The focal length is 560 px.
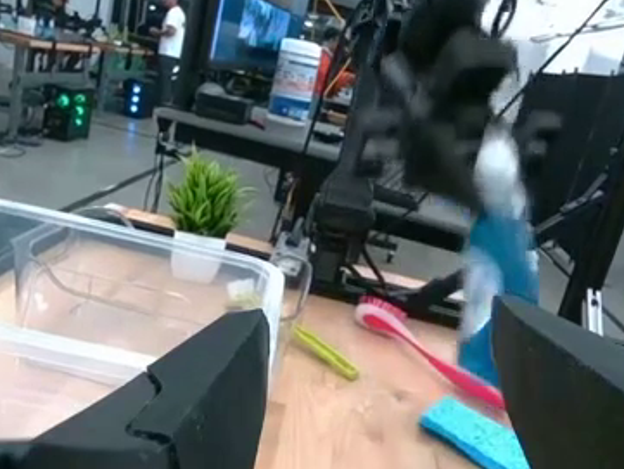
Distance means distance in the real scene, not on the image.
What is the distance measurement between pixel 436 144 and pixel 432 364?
0.31m

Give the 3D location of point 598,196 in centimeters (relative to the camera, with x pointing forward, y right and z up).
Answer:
(74.1, 38.6, 5.1)

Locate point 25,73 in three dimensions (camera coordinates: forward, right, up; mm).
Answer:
(4499, -2313, 1297)

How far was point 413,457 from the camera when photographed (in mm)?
494

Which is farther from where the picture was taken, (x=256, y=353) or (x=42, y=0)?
(x=42, y=0)

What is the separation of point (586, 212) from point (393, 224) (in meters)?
0.46

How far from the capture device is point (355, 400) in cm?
56.1

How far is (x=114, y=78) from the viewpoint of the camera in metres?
5.37

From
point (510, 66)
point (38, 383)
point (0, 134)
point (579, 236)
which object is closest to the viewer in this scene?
point (38, 383)

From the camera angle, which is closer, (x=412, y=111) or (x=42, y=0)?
(x=412, y=111)

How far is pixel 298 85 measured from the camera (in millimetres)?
1438

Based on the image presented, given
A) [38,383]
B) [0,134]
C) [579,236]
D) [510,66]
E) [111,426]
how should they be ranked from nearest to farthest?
[111,426], [38,383], [510,66], [579,236], [0,134]

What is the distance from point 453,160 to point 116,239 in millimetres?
266

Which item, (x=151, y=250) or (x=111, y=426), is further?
(x=151, y=250)

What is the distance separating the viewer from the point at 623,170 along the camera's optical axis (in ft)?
2.37

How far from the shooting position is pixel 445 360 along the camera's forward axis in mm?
689

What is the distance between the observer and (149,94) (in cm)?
543.9

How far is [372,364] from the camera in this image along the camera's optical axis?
639 millimetres

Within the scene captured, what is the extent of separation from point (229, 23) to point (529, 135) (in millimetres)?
908

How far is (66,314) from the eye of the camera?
0.47 metres

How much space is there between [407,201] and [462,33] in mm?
729

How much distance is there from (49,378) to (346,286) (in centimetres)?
56.0

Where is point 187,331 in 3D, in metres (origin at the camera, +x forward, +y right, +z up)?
(0.462, -0.101, -0.079)
